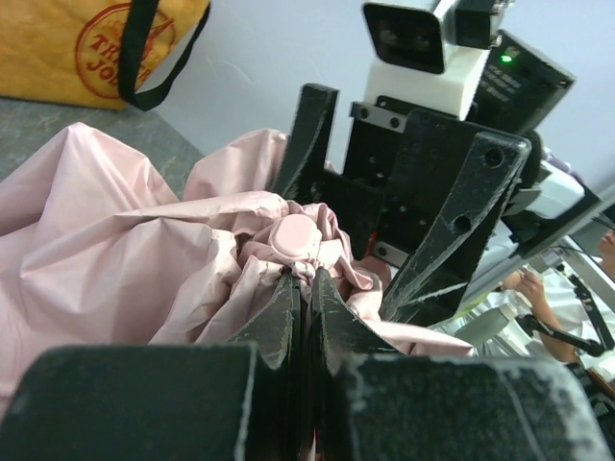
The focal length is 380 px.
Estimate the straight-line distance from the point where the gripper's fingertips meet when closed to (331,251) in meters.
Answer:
0.016

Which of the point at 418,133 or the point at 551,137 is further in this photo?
the point at 551,137

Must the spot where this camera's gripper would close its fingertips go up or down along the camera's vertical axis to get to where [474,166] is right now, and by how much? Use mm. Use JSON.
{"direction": "up", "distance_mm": 49}

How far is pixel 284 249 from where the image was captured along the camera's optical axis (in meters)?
0.141

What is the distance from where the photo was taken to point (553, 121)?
67.3cm

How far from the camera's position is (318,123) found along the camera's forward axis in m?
0.211

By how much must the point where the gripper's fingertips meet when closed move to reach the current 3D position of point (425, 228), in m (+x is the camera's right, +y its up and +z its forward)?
(0.066, 0.022, 0.066)

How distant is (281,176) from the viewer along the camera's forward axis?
211mm

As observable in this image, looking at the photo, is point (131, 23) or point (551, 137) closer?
point (131, 23)

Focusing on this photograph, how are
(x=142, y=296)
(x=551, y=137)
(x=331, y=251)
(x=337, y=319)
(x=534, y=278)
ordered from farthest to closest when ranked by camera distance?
(x=534, y=278) > (x=551, y=137) > (x=142, y=296) > (x=331, y=251) > (x=337, y=319)

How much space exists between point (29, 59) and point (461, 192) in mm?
549

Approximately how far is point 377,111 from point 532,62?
96mm

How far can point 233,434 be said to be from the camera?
3.2 centimetres

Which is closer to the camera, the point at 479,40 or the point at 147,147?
the point at 479,40

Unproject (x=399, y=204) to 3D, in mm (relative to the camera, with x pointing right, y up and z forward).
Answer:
(50, 16, 217)

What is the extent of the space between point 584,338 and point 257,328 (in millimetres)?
1605

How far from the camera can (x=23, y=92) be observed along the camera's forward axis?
48.6 cm

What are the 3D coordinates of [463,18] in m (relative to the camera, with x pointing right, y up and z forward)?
(0.067, 0.095, 0.165)

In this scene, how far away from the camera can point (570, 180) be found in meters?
0.432

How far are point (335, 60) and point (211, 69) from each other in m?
0.240

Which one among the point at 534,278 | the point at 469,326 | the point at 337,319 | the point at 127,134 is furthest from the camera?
the point at 534,278

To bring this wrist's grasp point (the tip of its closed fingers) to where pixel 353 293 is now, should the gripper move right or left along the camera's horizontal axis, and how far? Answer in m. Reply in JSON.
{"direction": "right", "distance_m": 0.019}

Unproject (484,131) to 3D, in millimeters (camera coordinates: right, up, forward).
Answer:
(81, 47, 177)

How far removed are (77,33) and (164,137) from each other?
23.0 centimetres

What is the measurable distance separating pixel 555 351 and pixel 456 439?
1.655m

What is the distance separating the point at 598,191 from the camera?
705mm

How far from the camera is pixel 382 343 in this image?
0.260ft
